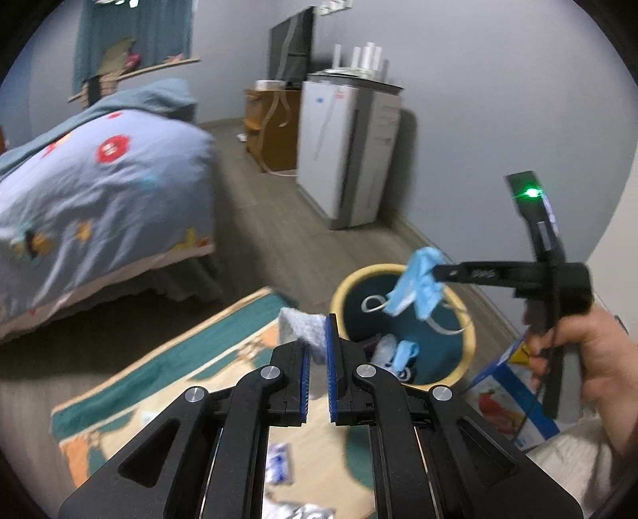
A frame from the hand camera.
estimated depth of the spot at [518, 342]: 36.4 centimeters.
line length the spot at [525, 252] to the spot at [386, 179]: 65.2 centimeters.
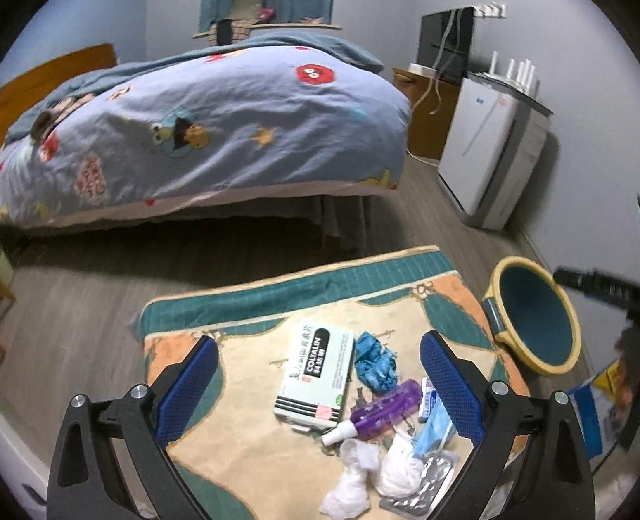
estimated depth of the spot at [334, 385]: 25.9 centimeters.
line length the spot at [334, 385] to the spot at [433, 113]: 139.9 centimeters.
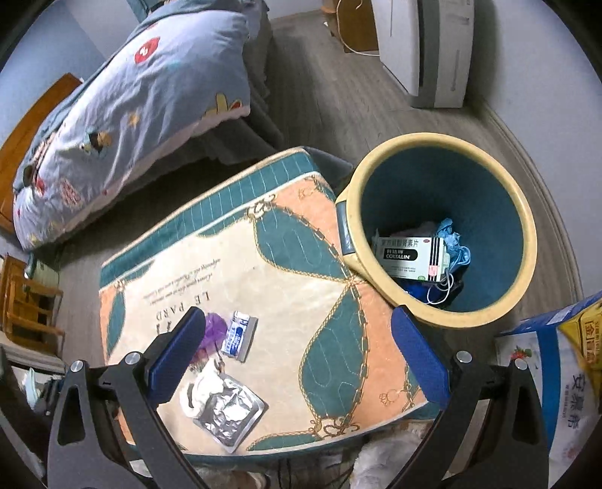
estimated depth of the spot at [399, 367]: 19.7 centimeters.
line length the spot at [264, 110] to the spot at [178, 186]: 42.2 centimeters.
